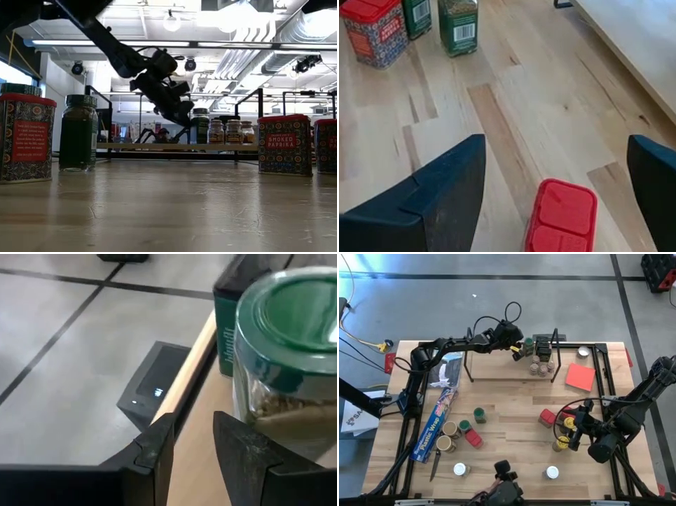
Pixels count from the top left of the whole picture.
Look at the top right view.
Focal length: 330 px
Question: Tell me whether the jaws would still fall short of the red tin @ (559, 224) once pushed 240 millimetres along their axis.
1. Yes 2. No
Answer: 2

